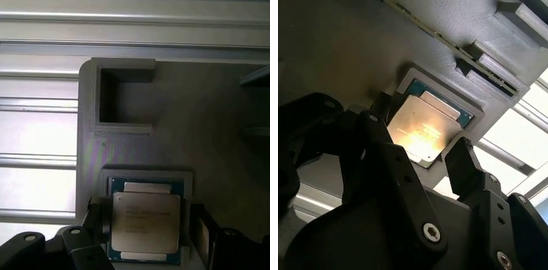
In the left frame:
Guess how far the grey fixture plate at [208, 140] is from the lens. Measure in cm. around 17 centimetres
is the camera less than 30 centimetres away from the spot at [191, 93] yes
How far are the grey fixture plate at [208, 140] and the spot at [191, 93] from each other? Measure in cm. around 3 centimetres
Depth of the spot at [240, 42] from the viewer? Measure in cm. around 17 centimetres
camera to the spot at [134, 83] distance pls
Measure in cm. around 17 centimetres
